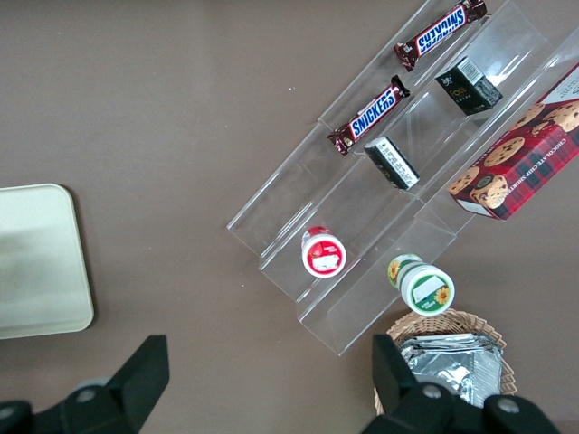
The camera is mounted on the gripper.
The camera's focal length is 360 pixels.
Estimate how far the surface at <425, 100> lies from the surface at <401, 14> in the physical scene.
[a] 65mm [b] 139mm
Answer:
b
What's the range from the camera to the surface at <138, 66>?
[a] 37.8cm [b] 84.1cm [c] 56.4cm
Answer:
c
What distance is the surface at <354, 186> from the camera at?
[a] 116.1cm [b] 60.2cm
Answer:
b
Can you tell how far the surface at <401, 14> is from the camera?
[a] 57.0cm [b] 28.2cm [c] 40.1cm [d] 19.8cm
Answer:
a
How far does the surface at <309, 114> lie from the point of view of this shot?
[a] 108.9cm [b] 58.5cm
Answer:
b
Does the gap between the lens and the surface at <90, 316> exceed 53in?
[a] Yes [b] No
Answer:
b
